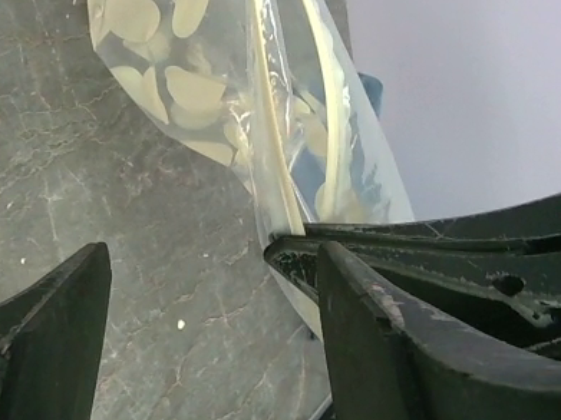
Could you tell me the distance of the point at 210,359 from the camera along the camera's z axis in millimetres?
397

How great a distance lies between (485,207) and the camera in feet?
2.500

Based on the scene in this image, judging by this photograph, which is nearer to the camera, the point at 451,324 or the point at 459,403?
the point at 459,403

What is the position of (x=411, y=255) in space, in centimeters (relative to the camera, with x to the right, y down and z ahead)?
(4.4, 1.6, 20.0)

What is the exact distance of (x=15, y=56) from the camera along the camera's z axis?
0.255 m

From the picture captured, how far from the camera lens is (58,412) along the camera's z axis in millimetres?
98

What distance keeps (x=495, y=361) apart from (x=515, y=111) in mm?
719

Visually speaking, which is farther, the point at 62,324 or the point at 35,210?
the point at 35,210

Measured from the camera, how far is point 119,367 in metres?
0.312

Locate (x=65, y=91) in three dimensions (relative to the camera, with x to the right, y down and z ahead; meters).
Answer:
(-0.114, -0.063, 0.284)

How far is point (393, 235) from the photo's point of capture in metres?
0.205

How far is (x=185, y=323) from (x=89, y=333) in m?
0.256

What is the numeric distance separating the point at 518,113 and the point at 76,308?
0.720 m

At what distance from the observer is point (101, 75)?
310 mm

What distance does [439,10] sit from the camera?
746 mm

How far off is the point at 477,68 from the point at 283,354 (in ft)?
1.518

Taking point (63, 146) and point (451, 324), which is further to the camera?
point (63, 146)
